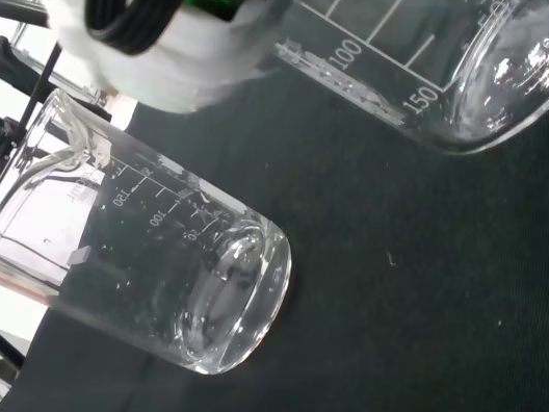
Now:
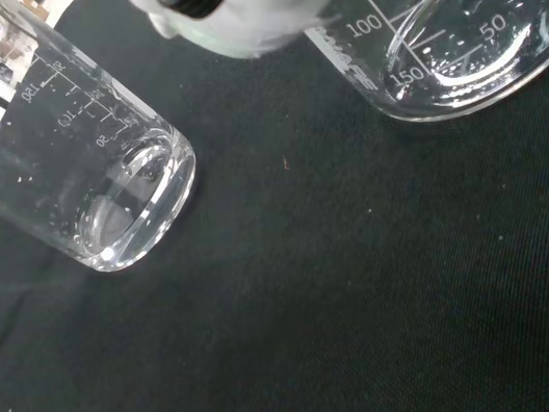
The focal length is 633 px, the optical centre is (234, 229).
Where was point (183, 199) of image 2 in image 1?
[282, 293]
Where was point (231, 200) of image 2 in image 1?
[333, 299]
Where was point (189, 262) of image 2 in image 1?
[295, 372]
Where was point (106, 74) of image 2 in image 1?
[193, 176]
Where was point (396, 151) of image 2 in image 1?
[523, 250]
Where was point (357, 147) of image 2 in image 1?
[473, 243]
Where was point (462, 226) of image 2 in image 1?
out of view
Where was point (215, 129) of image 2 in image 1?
[308, 215]
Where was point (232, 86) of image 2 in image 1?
[321, 167]
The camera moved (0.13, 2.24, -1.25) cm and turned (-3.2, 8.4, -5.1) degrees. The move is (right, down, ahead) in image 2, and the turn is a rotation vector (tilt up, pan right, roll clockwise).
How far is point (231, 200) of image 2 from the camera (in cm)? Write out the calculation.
In image 1: (333, 299)
Lens distortion: small
Without the rotation = (333, 299) rotated by (3.2, -8.4, 5.1) degrees = (234, 267)
Shift in y = 267 - 200 = 67 px
Pixels from centre = 267 - 229 = 38 px
Depth = (focal length * move down - pixels from centre * move ahead) / shift = (633 * 2.24 - 38 * (-1.25)) / 67 = (1417.92 - (-47.5)) / 67 = 1465.42 / 67 = 21.9 cm
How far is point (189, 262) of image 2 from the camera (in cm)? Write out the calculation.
In image 1: (295, 372)
Lens distortion: small
Without the rotation = (295, 372) rotated by (3.2, -8.4, 5.1) degrees = (191, 336)
Shift in y = 336 - 262 = 74 px
Pixels from centre = 336 - 229 = 107 px
Depth = (focal length * move down - pixels from centre * move ahead) / shift = (633 * 2.24 - 107 * (-1.25)) / 74 = (1417.92 - (-133.75)) / 74 = 1551.67 / 74 = 21.0 cm
